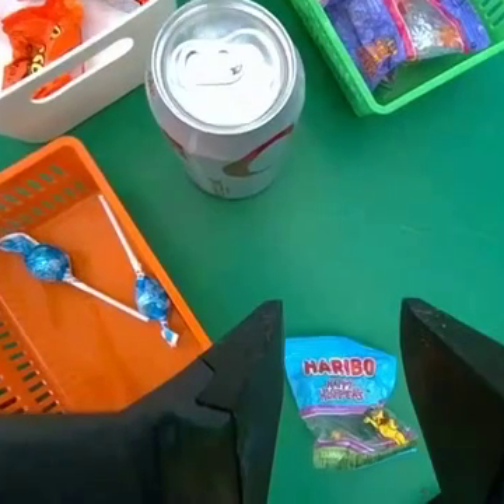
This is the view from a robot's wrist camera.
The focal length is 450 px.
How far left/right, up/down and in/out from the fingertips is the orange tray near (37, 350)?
Left 16.6 centimetres, down 9.6 centimetres, forward 13.6 centimetres
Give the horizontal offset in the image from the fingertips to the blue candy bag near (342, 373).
Right 1.8 centimetres
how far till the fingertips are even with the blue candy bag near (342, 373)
14.0 centimetres
